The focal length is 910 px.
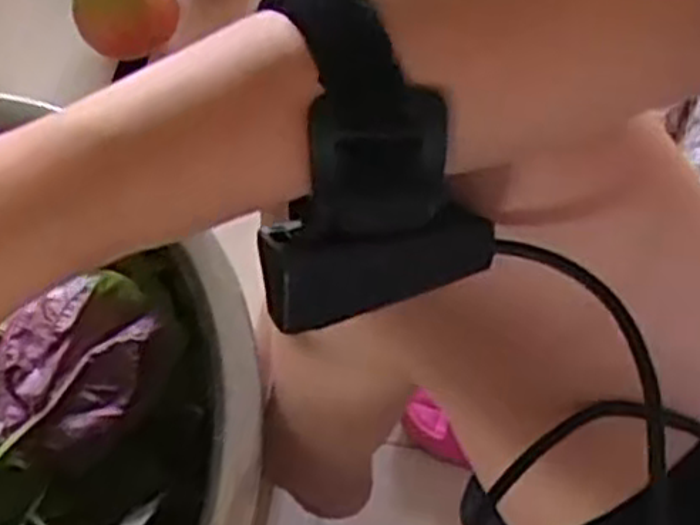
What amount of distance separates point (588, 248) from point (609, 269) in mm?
13

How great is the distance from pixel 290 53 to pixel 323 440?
34.6 centimetres

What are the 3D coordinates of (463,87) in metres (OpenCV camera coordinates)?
(0.030, -0.046, 0.236)

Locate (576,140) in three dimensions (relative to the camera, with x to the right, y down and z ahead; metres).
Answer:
(0.072, -0.039, 0.282)

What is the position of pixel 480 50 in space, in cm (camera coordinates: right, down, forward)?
(3.5, -5.7, 23.7)

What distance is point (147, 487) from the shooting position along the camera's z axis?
0.45m

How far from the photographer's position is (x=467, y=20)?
0.24m

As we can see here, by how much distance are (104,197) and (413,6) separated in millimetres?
92

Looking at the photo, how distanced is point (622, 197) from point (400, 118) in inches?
4.72

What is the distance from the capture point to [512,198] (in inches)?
11.93

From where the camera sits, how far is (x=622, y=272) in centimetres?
32.9

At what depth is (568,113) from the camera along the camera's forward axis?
10.65 inches

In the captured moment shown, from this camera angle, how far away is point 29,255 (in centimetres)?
21.6

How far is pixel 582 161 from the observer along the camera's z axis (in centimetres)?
29.0

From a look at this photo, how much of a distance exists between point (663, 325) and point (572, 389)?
0.04 meters

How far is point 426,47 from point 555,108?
54mm

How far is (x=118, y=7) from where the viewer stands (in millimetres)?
613

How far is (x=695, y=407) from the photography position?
0.35 m
